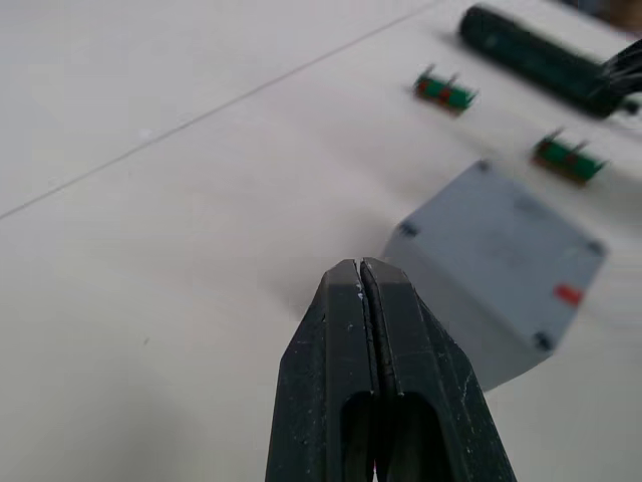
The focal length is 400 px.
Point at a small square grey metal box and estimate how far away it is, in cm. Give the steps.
Pixel: (503, 270)
Edge pixels: (446, 188), (560, 339)
Apparent size = sqrt((560 - 446)**2 + (339 - 188)**2) = 189 px
True size ~ 7.5 cm
Distance = focal length * true size / apparent size = 400 * 7.5 / 189 = 15.9 cm
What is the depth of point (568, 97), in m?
0.372
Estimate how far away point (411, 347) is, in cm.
6.3
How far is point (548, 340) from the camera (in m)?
0.139
